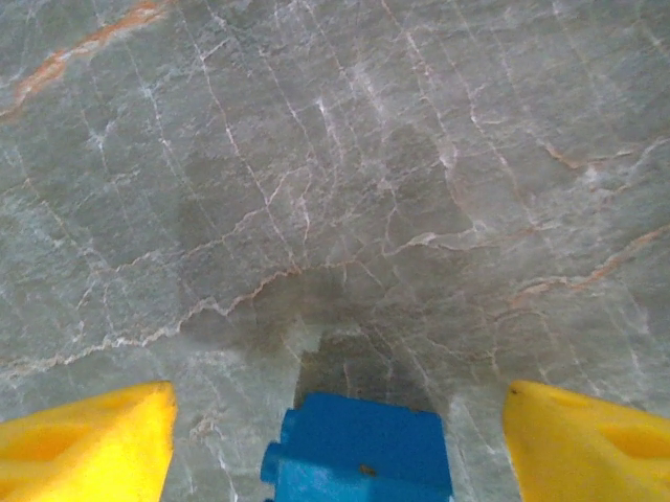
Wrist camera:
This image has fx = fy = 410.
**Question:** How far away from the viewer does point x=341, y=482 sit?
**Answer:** 89 mm

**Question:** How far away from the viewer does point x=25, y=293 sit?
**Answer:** 131 mm

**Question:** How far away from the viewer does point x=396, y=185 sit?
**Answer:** 109 mm

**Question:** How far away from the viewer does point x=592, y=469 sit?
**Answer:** 64 mm

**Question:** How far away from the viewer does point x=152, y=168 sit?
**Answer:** 119 mm

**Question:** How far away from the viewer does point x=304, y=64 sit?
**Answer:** 108 mm

